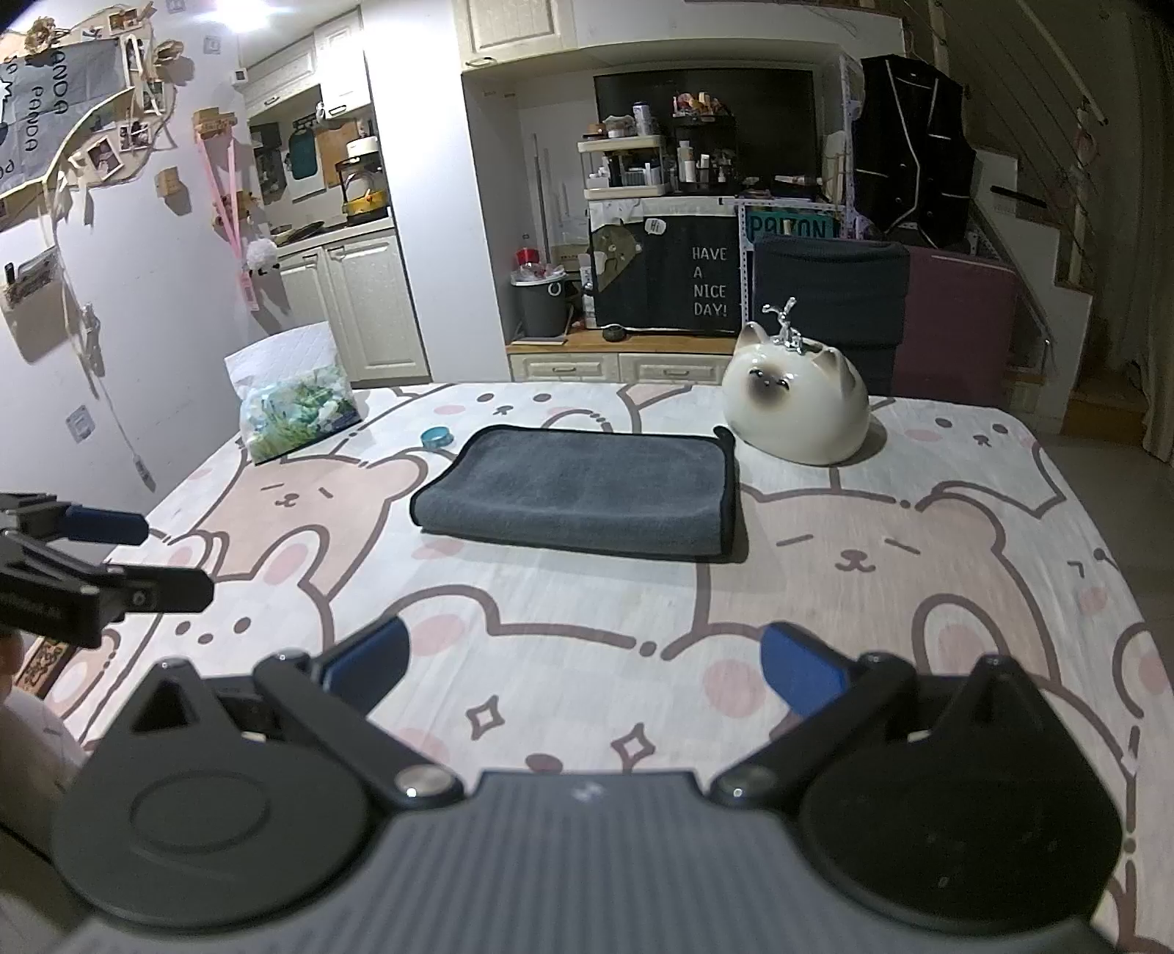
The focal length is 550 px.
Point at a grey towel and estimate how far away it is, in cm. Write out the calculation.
Pixel: (633, 494)
Edges: (419, 490), (736, 493)
Size in pixels = √((736 - 419)² + (493 - 490)²) = 317 px
True size ≈ 30.5 cm
Distance from the camera = focal length · true size / size in pixels = 550 · 30.5 / 317 = 52.9 cm
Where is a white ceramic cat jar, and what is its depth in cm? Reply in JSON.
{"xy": [797, 398], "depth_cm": 51.3}
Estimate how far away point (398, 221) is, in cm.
210.4
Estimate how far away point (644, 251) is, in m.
2.062
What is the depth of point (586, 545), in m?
0.472
